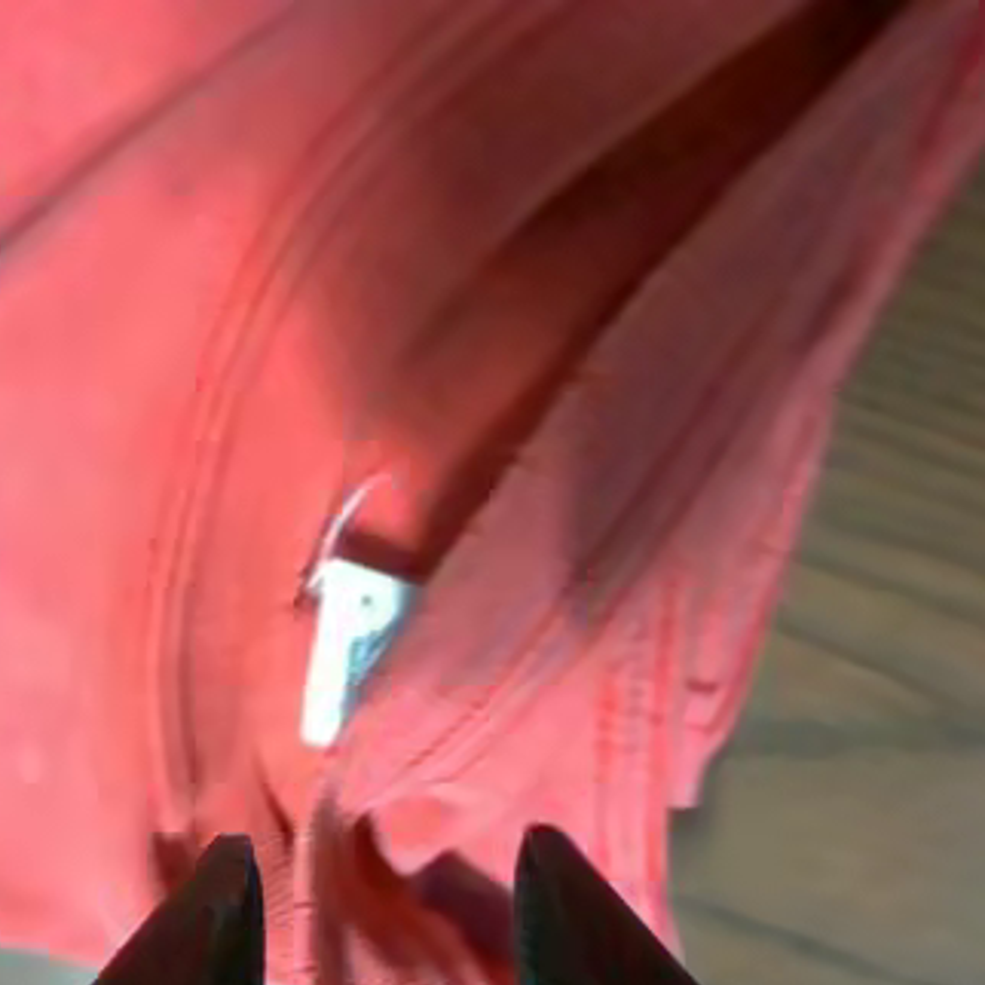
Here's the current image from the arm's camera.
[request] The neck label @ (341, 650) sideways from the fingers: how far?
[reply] left 8 mm
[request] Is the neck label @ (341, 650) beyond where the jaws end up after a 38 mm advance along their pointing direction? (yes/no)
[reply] yes
